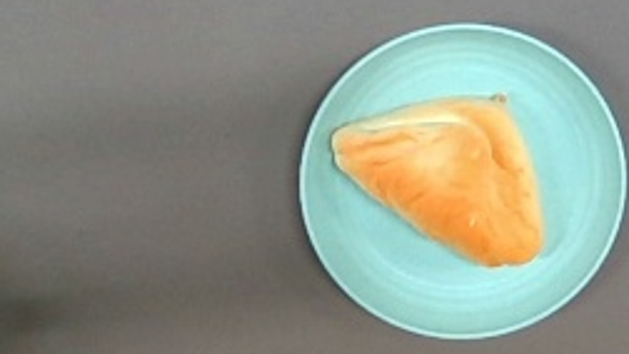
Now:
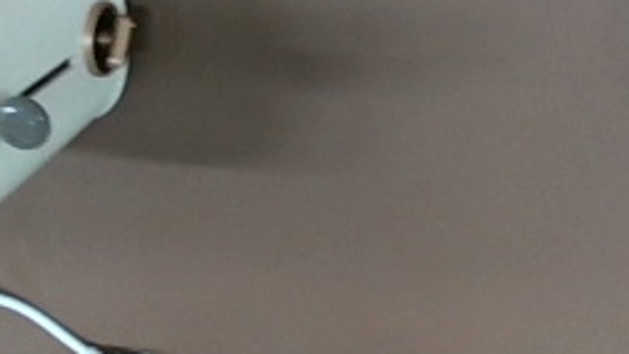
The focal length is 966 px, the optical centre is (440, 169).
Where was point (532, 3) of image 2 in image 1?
[196, 224]
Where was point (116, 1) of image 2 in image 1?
out of view
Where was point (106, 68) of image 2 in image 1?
out of view
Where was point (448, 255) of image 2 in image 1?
out of view
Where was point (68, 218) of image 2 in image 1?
out of view
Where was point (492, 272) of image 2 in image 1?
out of view
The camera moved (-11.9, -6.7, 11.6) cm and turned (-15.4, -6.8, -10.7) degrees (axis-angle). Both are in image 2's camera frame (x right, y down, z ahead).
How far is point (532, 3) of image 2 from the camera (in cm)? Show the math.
In image 1: (196, 224)
Lens distortion: small
Without the rotation = (196, 224) rotated by (15.4, 6.8, 10.7) degrees = (329, -72)
Shift in x = 329 − 532 = -203 px
Pixels from centre = 329 − 440 = -111 px
Depth = (focal length × move right − pixels from centre × move ahead) ÷ shift = (966 × (-11.9) − (-111) × 11.6) ÷ (-203) = (-11495.4 − (-1287.6)) ÷ (-203) = -10207.8 ÷ (-203) = 50.3 cm
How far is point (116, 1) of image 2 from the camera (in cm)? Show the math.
In image 1: out of view, so can't triangulate
Depth by eye ≈ 50.7 cm
